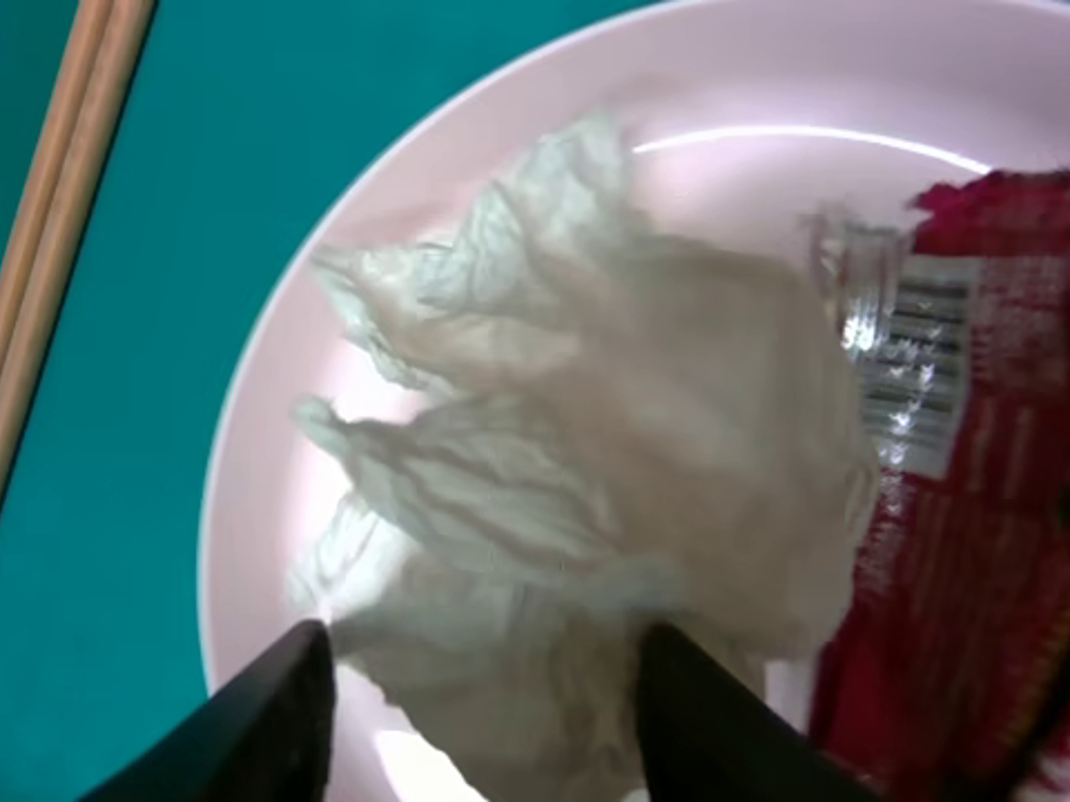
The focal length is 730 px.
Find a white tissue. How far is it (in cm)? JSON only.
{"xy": [625, 486], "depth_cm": 9.3}
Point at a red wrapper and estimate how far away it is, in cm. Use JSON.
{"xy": [1026, 348], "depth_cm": 9.8}
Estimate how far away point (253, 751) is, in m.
0.07
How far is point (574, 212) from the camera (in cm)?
11.6
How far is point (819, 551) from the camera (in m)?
0.10
